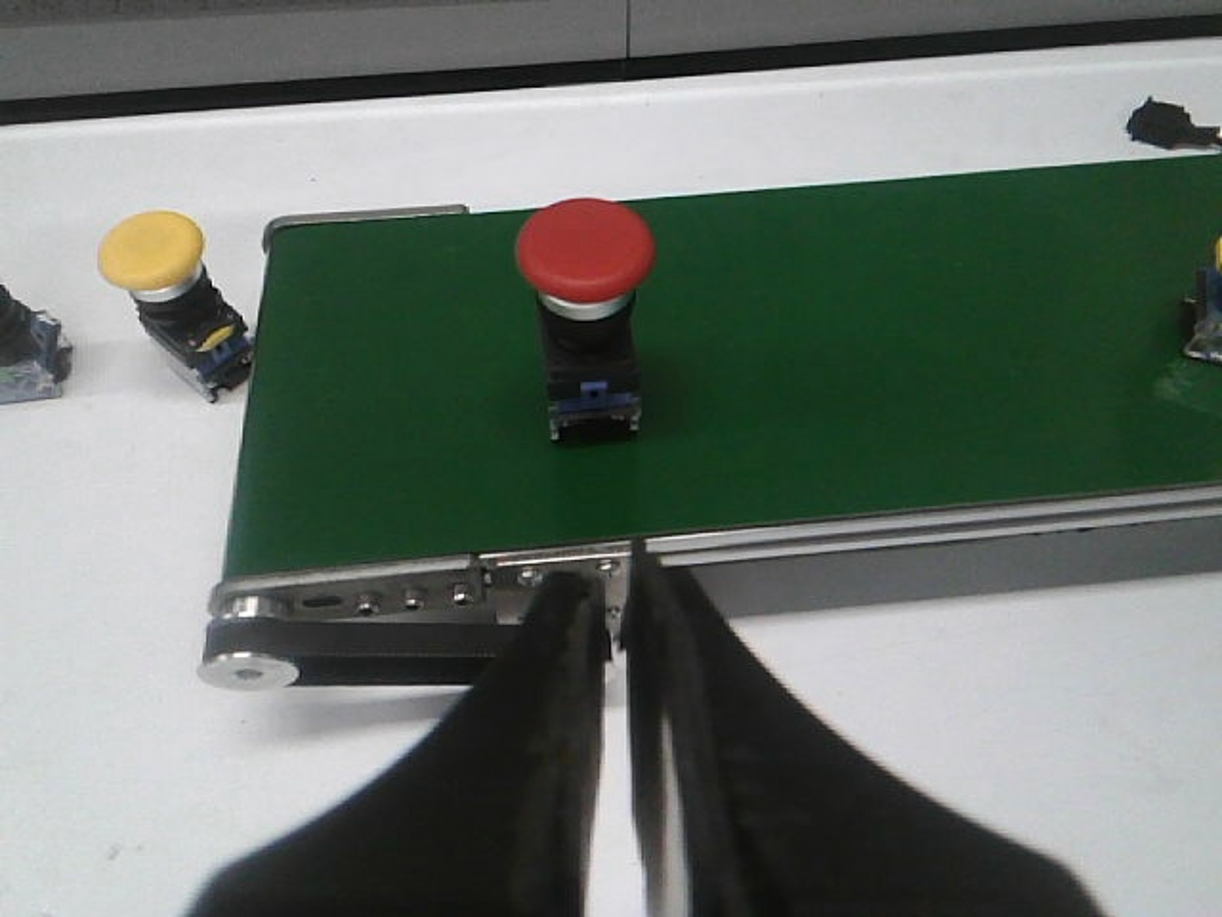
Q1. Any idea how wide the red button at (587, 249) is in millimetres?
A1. 37

